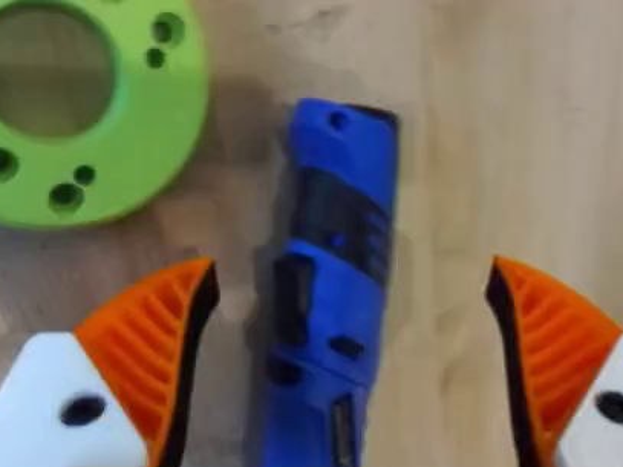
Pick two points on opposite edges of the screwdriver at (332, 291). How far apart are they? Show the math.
Physical size ≈ 4.5 cm
Opposite edges: (272, 284), (385, 298)
Size in the image = √((385 - 272)² + (298 - 284)²) = 114 px
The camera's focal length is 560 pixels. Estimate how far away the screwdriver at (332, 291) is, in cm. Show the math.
Distance = focal length × physical size / size in the image = 560 × 4.5 / 114 = 22.1 cm
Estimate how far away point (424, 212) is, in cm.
27.9
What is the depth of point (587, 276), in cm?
37.0
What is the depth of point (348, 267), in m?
0.212
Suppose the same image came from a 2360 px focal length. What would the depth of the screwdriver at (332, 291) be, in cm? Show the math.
Distance = focal length × physical size / size in the image = 2360 × 4.5 / 114 = 93.2 cm
